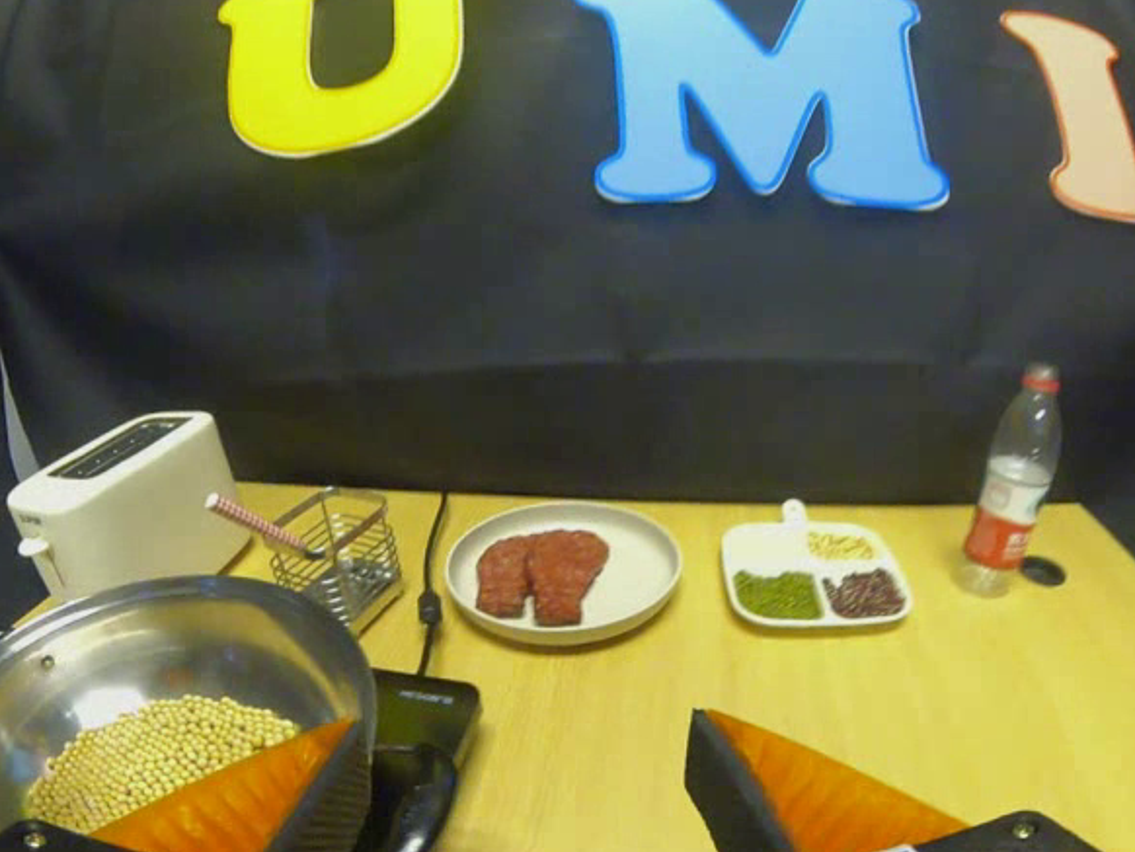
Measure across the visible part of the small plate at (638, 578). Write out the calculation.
Physical size ≈ 21.4 cm
Edge pixels: (445, 573), (679, 573)
Apparent size = 679 - 445 = 234 px
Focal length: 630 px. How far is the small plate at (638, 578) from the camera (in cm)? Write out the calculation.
Distance = focal length · physical size / apparent size = 630 · 21.4 / 234 = 57.6 cm
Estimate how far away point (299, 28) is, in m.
0.504
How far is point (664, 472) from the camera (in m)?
0.685
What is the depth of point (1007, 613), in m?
0.431
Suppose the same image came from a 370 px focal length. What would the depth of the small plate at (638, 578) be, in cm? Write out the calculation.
Distance = focal length · physical size / apparent size = 370 · 21.4 / 234 = 33.8 cm
